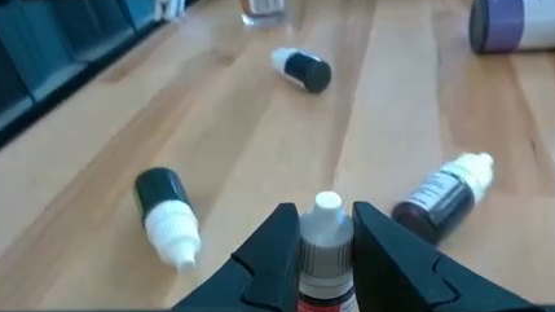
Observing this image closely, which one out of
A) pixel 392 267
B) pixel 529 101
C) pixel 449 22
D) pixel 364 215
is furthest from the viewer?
pixel 449 22

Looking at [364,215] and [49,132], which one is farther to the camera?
[49,132]

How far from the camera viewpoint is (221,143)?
0.695ft

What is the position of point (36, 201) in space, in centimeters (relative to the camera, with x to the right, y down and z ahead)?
(-10.8, 2.0, 19.3)

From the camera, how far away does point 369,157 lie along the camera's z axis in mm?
187

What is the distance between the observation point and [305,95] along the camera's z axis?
0.793ft

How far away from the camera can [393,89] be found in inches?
9.16

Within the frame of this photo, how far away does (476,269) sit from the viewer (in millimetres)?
131

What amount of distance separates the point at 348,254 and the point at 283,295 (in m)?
0.039

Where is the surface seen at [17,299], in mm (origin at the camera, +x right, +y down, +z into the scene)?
(-90, 50, 148)

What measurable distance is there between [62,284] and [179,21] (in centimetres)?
29.5

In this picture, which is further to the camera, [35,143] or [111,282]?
[35,143]

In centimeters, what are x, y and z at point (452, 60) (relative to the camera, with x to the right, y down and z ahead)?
(10.7, -5.8, 25.3)

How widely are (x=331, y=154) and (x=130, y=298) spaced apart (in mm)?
101

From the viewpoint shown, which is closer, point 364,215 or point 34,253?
point 364,215

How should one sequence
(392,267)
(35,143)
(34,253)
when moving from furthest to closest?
(35,143) > (34,253) > (392,267)

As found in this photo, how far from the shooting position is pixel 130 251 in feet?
0.523

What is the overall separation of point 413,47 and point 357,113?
91 millimetres

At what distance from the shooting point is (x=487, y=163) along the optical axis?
15.3 centimetres

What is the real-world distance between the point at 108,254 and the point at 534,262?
0.486 feet

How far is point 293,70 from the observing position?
0.243m

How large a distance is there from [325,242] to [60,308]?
10.0 centimetres

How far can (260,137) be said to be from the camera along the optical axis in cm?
21.1
